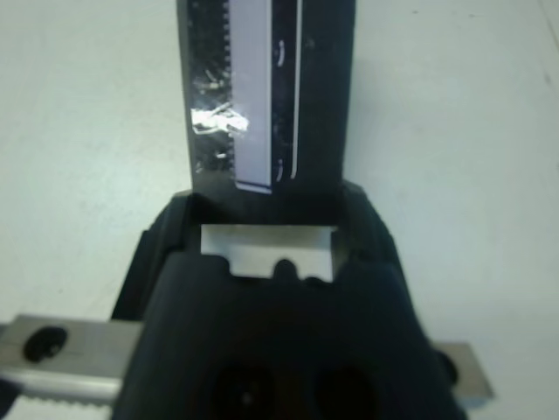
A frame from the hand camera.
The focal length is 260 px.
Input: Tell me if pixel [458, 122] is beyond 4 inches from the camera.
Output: yes
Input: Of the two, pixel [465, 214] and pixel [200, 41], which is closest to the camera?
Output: pixel [200, 41]
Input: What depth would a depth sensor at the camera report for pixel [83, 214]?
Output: 5.6 inches
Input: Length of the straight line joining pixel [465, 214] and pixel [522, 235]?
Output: 1.3 inches
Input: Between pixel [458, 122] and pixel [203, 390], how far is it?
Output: 7.2 inches
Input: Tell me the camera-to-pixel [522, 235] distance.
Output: 5.4 inches
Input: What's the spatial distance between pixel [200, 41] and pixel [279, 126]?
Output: 1.6 inches
